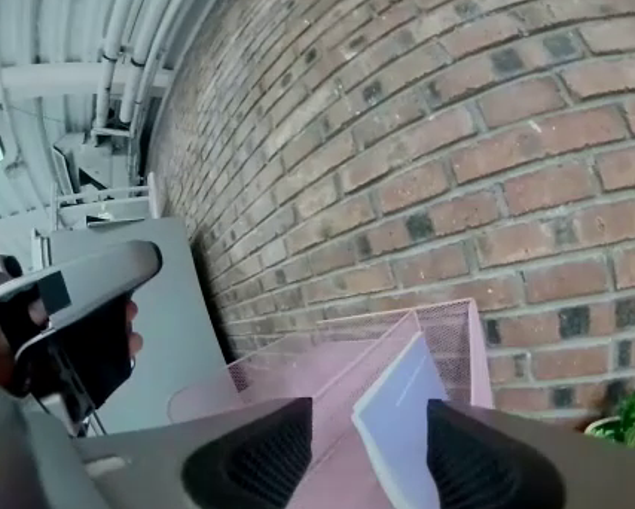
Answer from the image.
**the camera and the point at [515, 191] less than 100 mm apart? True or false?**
false

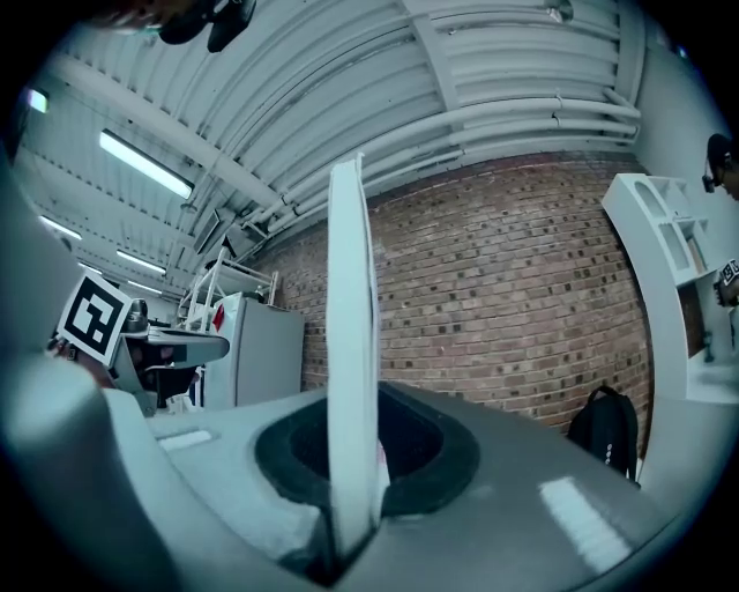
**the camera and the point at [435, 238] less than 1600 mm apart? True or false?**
true

